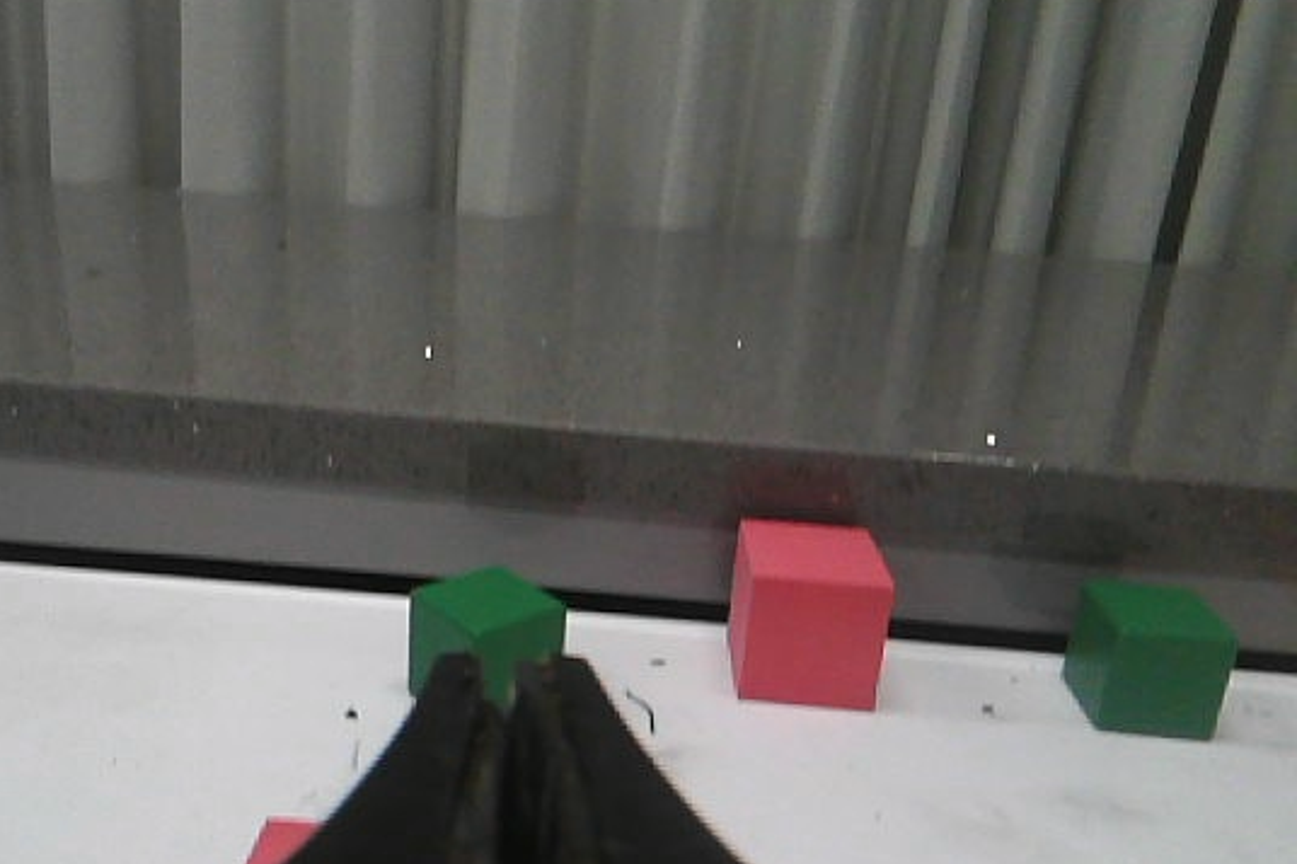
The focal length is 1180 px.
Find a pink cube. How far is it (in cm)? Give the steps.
Location: (809, 584)
Edges: (802, 703), (818, 525)
Size in the image = sqrt((818 - 802)^2 + (703 - 525)^2) = 179 px
True size ≈ 8.3 cm
Distance = focal length * true size / size in the image = 1180 * 8.3 / 179 = 54.7 cm
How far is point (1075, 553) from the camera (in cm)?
56.2
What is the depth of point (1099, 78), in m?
1.088
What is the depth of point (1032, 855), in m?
0.438
